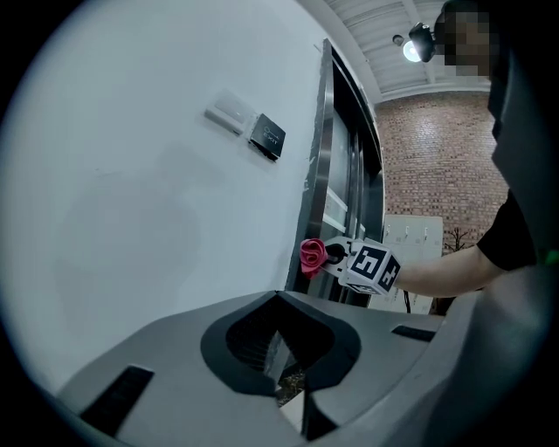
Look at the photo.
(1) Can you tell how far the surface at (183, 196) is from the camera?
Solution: Somewhere near 7.2 in.
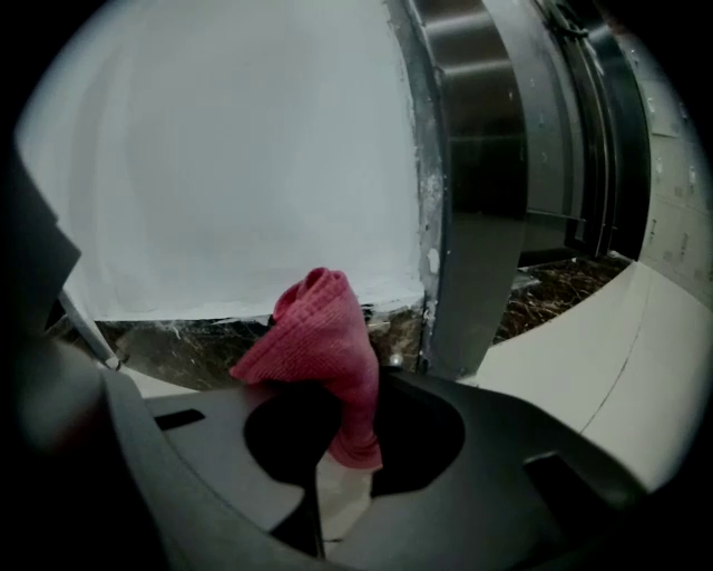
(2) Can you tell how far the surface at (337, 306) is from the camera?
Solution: Somewhere near 3.3 in.
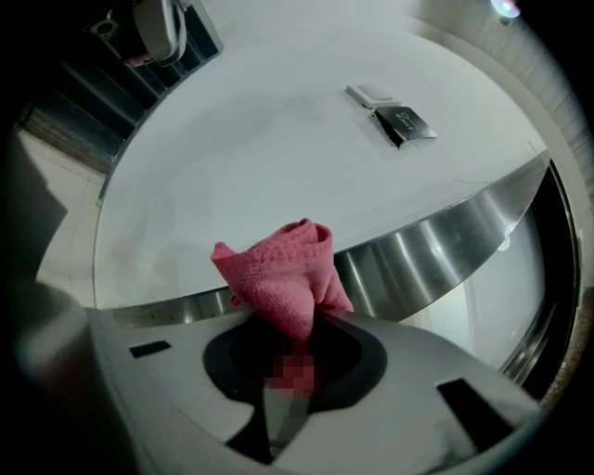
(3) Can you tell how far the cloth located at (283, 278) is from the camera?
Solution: Somewhere near 3.0 in.
